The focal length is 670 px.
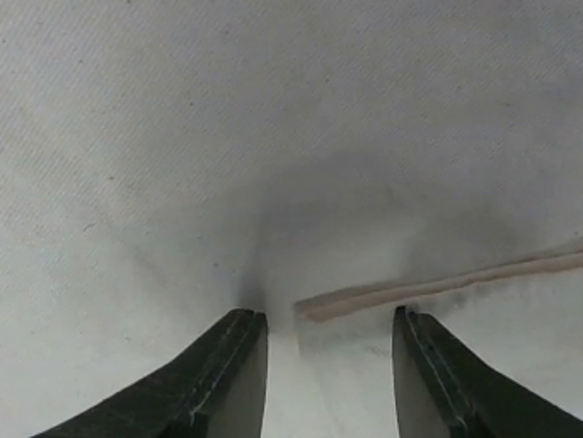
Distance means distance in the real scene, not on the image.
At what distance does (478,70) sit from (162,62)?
0.054 metres

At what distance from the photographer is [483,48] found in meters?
0.113

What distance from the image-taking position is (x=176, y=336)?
154 mm

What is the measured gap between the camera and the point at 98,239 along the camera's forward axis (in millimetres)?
135

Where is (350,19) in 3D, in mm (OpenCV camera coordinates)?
(10, -32, 109)

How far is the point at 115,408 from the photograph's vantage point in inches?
3.51

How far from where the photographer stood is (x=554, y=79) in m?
0.117

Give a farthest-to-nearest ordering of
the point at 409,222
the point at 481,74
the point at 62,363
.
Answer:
the point at 62,363 → the point at 409,222 → the point at 481,74

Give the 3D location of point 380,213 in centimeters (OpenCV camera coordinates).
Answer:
(1.8, -0.1, 13.5)

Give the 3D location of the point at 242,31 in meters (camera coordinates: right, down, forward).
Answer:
(-0.008, -0.030, 0.109)

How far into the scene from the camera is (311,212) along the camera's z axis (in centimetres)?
13.3

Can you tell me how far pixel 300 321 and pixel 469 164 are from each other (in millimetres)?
53

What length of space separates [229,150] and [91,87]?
26 millimetres

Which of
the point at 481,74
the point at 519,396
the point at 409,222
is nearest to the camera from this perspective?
the point at 519,396

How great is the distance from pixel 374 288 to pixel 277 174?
38 mm

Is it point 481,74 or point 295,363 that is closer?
point 481,74

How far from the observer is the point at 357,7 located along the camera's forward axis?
0.108m

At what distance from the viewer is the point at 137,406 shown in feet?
0.293

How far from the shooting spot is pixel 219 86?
0.115 metres

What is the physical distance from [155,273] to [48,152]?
0.034 meters

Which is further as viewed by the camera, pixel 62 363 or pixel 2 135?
pixel 62 363

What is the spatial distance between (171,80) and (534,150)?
69 millimetres

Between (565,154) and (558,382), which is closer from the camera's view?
(565,154)
